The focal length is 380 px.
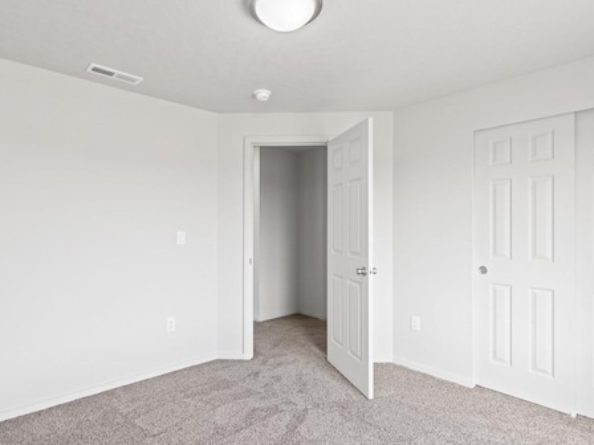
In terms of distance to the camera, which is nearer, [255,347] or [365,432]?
[365,432]

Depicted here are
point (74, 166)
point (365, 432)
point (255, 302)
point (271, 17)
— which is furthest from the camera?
point (255, 302)

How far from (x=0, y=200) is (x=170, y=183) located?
1.19 metres

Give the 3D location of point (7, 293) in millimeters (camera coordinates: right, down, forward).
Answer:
(-1841, 452, 2304)

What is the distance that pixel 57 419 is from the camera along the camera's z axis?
2.30 meters

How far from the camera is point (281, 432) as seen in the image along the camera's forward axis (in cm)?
219

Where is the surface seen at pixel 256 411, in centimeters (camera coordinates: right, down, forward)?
(-27, 124, 244)

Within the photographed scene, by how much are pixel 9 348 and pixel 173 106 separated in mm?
2138

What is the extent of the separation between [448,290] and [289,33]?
2274 mm

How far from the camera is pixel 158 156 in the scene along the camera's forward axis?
122 inches

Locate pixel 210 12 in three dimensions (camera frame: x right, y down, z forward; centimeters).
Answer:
(-43, -104, 186)

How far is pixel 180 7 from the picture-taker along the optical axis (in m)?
1.81

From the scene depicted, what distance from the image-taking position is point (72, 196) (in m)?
2.61

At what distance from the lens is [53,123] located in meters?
2.53

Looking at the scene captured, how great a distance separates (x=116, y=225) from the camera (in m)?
2.83

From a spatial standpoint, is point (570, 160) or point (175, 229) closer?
point (570, 160)

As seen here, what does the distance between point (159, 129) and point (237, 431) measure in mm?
2348

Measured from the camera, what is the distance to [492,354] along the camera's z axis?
2892mm

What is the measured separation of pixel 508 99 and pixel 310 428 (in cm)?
261

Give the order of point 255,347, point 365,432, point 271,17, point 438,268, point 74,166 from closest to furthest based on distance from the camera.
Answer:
point 271,17 < point 365,432 < point 74,166 < point 438,268 < point 255,347

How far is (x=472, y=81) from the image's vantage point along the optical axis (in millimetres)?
2822

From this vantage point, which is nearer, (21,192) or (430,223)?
(21,192)

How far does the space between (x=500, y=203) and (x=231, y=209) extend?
222 cm
